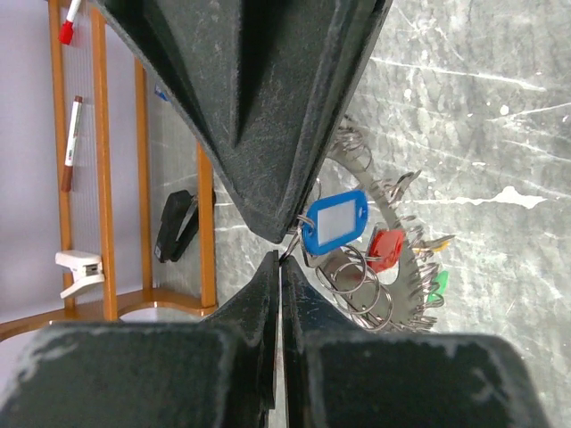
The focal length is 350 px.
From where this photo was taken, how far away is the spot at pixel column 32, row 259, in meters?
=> around 0.517 m
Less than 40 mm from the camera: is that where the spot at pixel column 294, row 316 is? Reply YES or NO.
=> NO
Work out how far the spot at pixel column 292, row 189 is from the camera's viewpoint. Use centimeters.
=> around 10.2 cm
